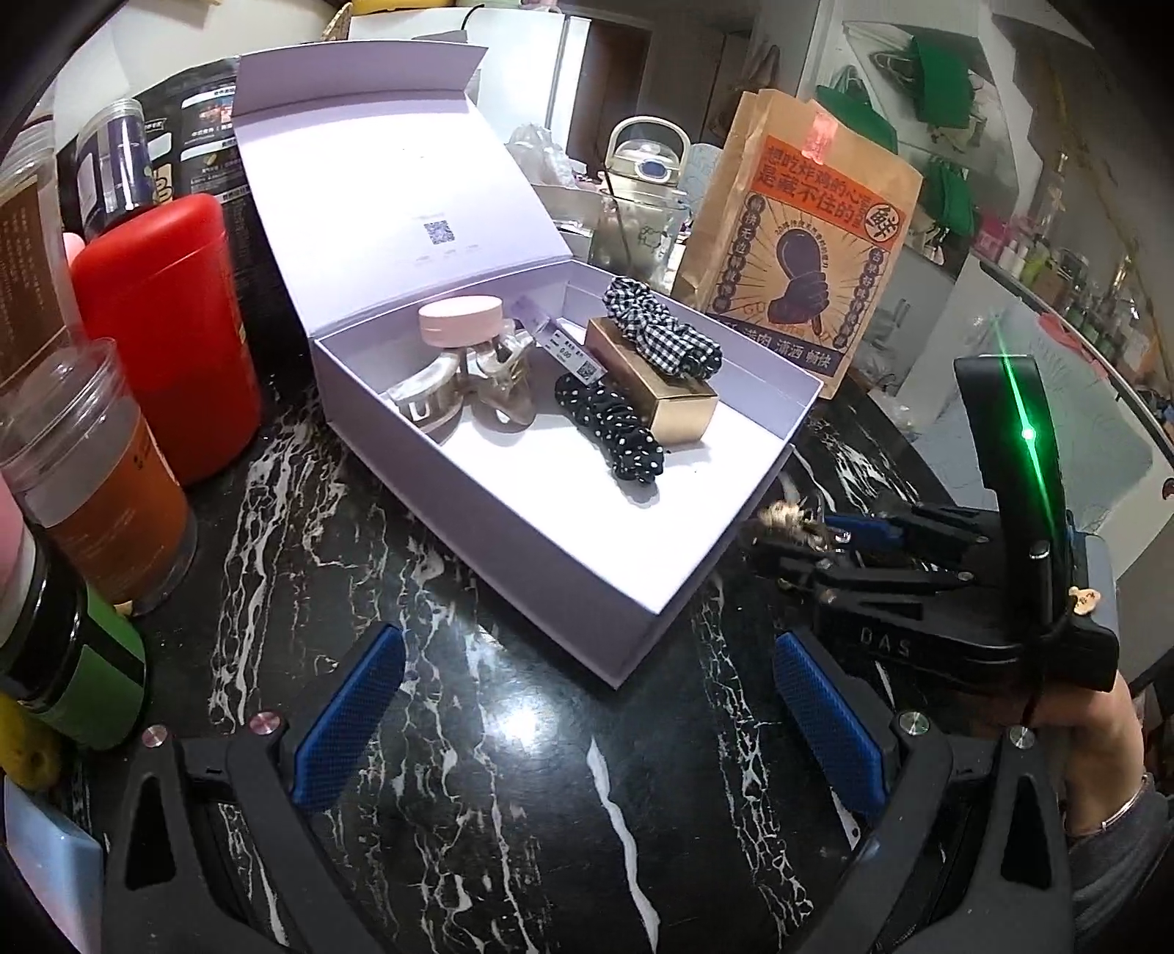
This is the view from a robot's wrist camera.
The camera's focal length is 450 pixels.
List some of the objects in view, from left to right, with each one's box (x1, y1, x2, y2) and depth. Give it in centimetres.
- lavender gift box: [234, 40, 820, 687]; 23.0 cm
- black patterned scrunchie: [555, 374, 665, 484]; 23.0 cm
- gold box: [585, 318, 718, 446]; 24.8 cm
- clear plastic cup: [588, 196, 688, 290]; 42.8 cm
- black patterned scrunchie: [602, 277, 722, 381]; 24.1 cm
- brown paper bag: [686, 91, 921, 397]; 27.8 cm

